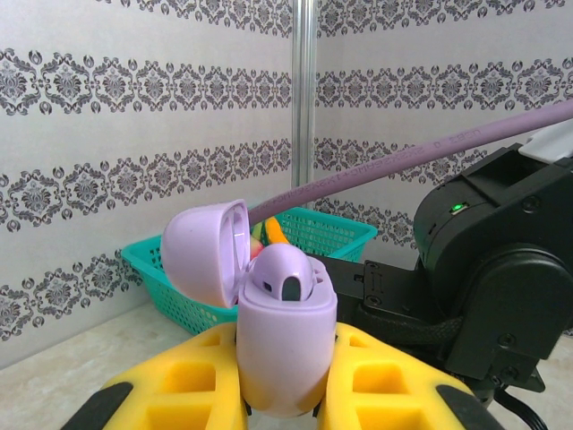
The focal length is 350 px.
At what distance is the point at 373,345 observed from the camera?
0.08 m

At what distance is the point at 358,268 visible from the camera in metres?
0.20

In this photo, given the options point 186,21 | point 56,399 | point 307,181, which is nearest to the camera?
point 56,399

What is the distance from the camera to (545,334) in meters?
0.13

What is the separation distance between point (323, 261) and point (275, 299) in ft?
0.43

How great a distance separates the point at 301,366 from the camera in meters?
0.07

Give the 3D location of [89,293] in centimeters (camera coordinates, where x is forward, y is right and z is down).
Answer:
(50.4, -27.6, 10.9)

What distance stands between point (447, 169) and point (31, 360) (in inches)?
27.28

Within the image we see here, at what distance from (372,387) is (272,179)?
0.70m

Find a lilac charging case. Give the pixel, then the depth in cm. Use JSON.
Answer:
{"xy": [282, 345], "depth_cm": 6.5}

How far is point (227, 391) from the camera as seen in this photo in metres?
0.07

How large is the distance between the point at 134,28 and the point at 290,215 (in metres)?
0.42

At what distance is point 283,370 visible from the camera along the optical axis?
6.8cm

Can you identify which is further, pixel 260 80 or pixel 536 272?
pixel 260 80

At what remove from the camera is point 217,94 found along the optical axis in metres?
0.61

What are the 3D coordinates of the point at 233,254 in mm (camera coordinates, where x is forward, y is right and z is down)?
(81, -11, 8)

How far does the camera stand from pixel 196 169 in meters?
0.61

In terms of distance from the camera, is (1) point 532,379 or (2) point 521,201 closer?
(2) point 521,201
